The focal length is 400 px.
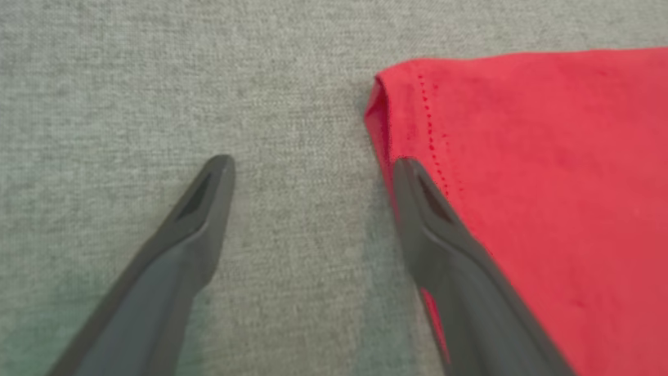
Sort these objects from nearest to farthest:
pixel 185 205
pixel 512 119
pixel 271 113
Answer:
pixel 185 205 < pixel 271 113 < pixel 512 119

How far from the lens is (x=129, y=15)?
0.312 ft

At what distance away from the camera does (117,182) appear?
87 millimetres

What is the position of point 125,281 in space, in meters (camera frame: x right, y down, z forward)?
(-0.035, 0.016, 0.067)

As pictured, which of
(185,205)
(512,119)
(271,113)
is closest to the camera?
(185,205)

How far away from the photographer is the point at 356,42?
0.12 meters

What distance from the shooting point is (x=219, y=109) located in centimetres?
9.8

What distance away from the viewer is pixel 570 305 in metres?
0.12

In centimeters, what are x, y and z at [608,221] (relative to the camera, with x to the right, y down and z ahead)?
(8.2, 1.0, 12.7)

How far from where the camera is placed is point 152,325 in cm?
6.4

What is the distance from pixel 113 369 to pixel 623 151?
0.505ft

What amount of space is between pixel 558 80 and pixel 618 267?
0.198 ft

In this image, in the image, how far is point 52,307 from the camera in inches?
3.11

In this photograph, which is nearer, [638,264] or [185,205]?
[185,205]

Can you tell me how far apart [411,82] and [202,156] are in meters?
0.06

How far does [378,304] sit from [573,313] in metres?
0.06

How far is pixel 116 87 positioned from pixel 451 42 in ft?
0.33

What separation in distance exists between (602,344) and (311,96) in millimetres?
104

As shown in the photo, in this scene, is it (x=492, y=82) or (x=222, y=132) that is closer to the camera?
(x=222, y=132)

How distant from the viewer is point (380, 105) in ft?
0.37

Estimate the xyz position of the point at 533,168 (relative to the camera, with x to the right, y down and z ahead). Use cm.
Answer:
(5.9, -0.6, 12.2)

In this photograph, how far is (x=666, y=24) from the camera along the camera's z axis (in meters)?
0.17
